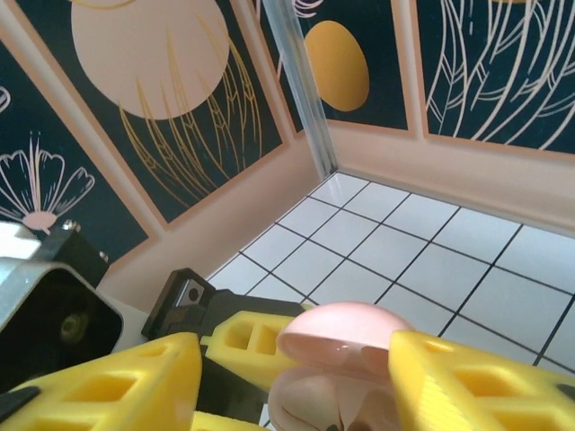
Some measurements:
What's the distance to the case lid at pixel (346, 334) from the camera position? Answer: 0.100m
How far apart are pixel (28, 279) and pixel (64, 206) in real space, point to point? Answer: 0.556m
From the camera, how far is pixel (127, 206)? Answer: 0.630m
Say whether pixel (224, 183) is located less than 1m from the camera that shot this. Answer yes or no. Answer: yes
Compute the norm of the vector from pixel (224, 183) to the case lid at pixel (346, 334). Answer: 0.663m
